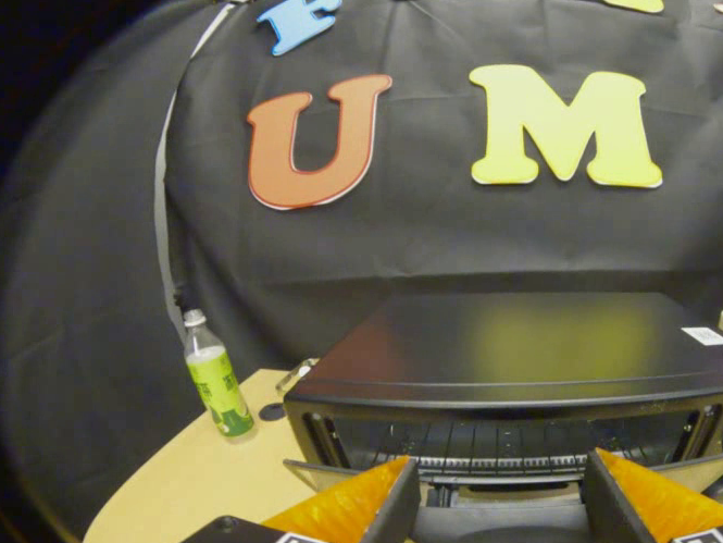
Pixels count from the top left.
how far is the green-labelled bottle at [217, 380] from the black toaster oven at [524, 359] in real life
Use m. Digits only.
0.38

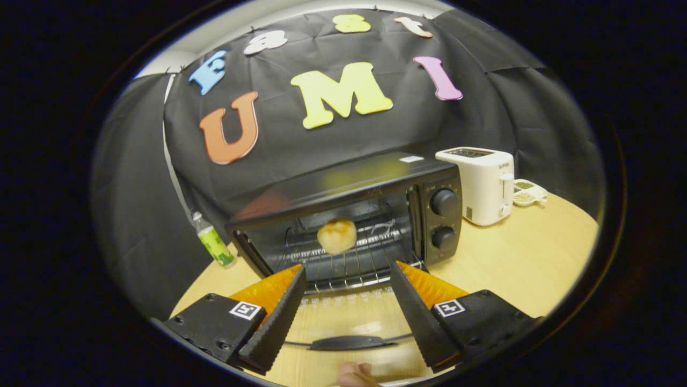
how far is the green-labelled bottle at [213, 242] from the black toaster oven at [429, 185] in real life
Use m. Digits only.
0.52

